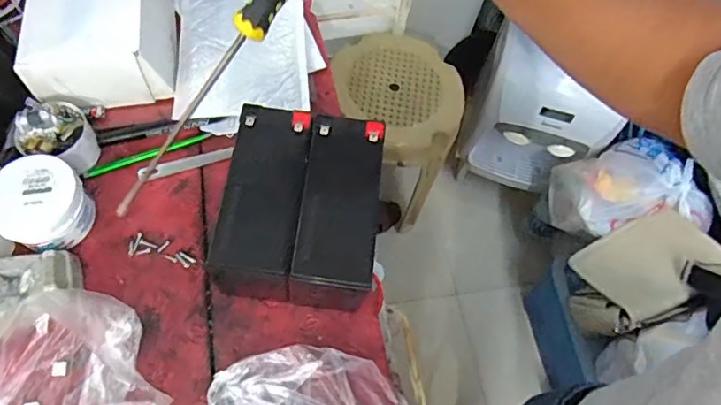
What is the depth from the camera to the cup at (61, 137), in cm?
51.8
